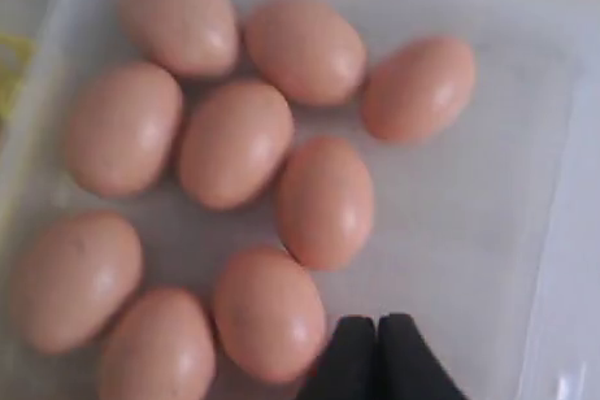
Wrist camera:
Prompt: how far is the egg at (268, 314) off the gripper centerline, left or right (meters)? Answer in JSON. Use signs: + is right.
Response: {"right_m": -0.037}

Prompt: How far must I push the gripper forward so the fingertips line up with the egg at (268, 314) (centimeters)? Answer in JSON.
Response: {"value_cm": 10.5}

